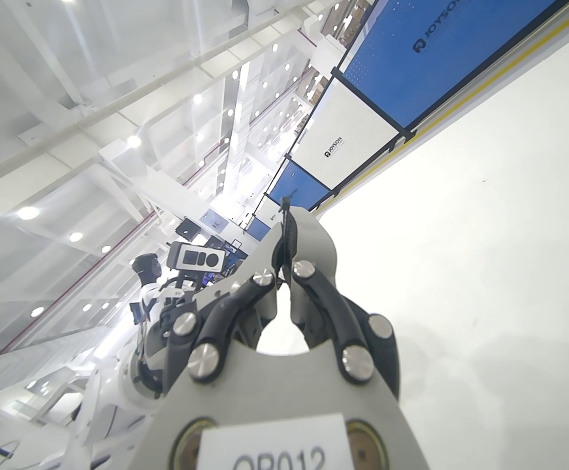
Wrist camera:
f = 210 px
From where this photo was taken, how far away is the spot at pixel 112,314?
~699 cm
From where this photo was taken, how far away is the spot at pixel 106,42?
~445 cm
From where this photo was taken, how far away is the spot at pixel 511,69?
~139 cm
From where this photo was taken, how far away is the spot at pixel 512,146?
~24 cm
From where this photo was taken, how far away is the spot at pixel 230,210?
~782 cm
